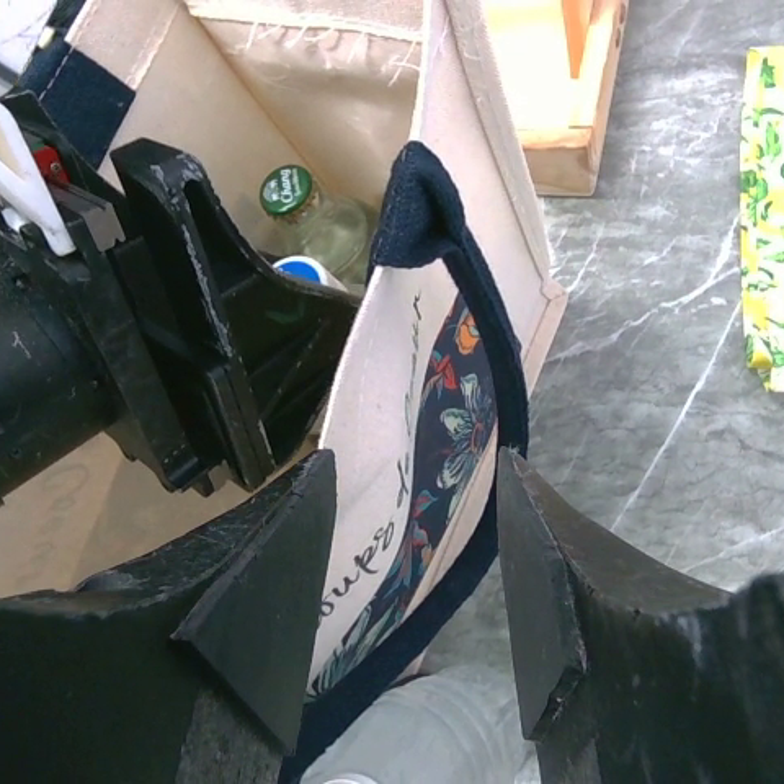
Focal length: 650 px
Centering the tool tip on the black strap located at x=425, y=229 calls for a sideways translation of 0.2 cm right.
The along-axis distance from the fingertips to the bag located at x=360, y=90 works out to 18.3 cm.
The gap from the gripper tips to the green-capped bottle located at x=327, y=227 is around 19.5 cm.
